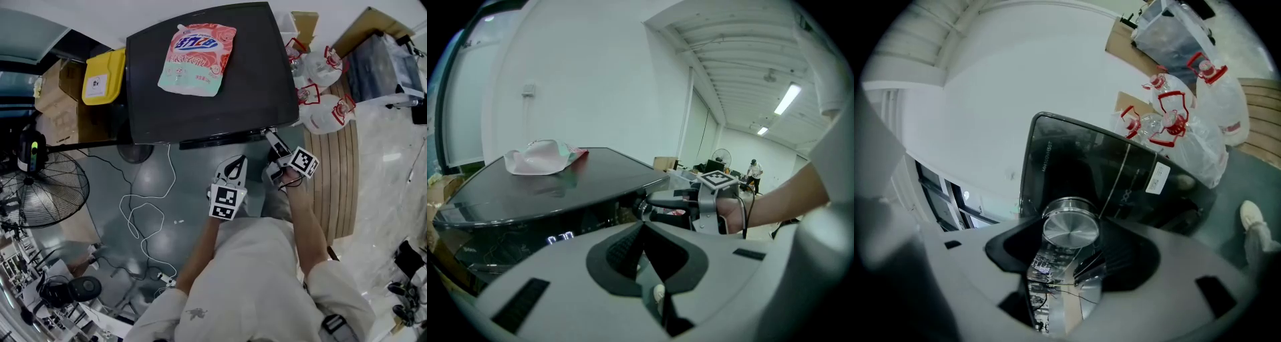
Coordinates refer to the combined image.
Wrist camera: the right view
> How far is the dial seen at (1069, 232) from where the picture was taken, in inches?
Depth: 3.6 in.
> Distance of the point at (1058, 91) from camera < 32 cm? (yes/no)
no
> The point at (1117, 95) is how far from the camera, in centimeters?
Somewhere near 69.2 cm.
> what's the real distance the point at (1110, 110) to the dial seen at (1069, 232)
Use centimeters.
That's roughly 91.5 cm.
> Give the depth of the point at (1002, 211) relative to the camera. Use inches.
Somewhere near 50.8 in.
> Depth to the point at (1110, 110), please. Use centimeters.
73.9 cm, roughly.
